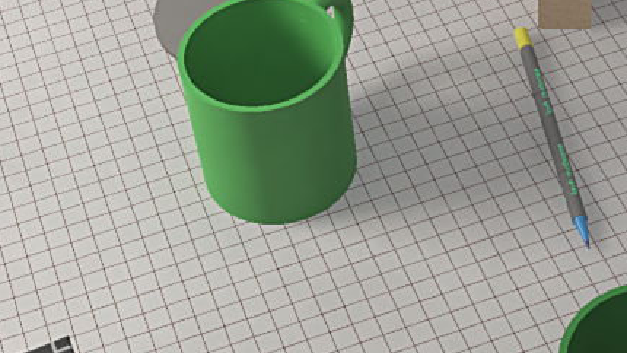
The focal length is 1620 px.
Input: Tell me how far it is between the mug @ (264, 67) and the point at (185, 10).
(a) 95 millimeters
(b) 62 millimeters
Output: a
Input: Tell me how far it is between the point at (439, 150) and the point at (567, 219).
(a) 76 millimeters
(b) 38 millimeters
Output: a
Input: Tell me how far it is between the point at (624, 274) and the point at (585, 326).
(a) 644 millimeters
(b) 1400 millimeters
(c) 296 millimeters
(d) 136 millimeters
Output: d
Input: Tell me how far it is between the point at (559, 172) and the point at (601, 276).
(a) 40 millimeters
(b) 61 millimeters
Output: b
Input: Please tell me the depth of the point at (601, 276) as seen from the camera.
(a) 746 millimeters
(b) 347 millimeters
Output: a
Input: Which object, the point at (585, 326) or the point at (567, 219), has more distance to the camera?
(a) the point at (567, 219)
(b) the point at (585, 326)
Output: a
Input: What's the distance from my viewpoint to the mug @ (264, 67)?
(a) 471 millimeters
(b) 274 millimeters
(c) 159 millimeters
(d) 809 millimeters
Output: d
